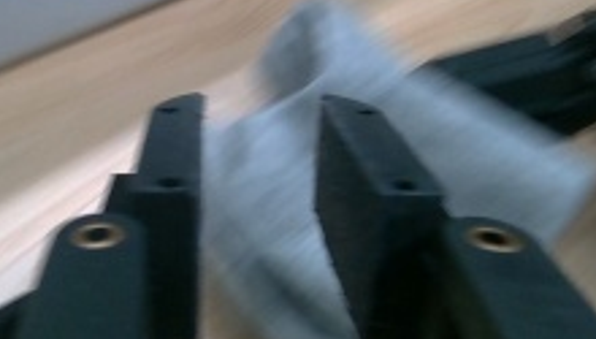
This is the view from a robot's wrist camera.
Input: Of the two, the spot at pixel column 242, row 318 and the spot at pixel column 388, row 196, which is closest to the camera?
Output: the spot at pixel column 388, row 196
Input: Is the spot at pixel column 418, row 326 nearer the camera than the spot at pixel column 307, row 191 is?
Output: yes
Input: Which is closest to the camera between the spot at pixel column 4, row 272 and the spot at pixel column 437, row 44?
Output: the spot at pixel column 4, row 272
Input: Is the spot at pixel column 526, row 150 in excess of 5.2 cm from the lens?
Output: yes
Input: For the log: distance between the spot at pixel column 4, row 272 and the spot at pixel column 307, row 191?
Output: 7.7 cm
